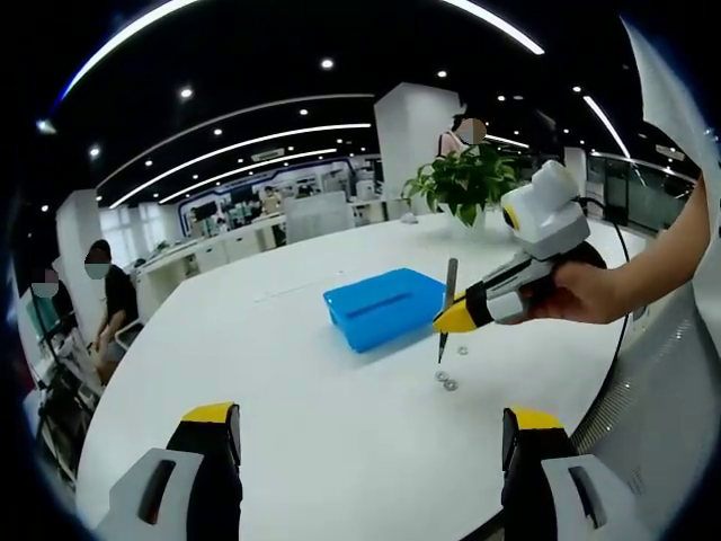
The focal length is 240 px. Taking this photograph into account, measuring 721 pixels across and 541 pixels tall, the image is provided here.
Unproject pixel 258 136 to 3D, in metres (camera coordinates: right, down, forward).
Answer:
(-2.141, -2.903, 3.348)

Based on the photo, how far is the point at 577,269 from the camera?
0.149 meters

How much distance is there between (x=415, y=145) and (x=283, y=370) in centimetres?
322.6

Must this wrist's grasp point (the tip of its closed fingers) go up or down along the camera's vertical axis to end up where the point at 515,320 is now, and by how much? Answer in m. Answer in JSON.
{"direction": "up", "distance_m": 0.031}

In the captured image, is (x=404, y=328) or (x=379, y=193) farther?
(x=379, y=193)

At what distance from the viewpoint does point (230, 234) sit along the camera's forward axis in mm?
2246

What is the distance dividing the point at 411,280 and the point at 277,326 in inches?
10.60

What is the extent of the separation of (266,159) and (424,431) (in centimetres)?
564.5

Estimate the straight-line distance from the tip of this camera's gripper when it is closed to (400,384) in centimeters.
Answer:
16.1

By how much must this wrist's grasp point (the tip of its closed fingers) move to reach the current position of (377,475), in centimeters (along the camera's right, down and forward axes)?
(0.0, 10.4, 5.2)

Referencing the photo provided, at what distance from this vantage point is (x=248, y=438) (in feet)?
0.674

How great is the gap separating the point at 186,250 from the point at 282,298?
2661 mm

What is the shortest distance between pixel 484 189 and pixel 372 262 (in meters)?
0.416

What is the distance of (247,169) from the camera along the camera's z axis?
13.906 ft

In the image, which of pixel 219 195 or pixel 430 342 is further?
pixel 219 195

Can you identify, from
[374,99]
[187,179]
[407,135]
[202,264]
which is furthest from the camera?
[187,179]

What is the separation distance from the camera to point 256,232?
243.8 cm

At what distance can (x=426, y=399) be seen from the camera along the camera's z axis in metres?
0.240

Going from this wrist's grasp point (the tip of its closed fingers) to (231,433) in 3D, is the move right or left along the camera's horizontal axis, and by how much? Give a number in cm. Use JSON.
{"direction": "left", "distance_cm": 6.2}

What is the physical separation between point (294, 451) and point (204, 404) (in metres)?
0.170

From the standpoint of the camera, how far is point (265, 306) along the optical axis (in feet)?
1.685

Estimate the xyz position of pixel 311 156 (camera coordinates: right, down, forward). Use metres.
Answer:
(-1.393, -3.068, 4.577)

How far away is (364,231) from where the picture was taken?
42.43 inches

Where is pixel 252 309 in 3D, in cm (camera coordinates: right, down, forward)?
(-28.2, 3.9, 50.6)

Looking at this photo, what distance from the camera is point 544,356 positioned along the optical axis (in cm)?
25.2

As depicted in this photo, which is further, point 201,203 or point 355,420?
point 201,203

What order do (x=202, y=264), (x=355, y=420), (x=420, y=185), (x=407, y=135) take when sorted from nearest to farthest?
(x=355, y=420) → (x=420, y=185) → (x=202, y=264) → (x=407, y=135)
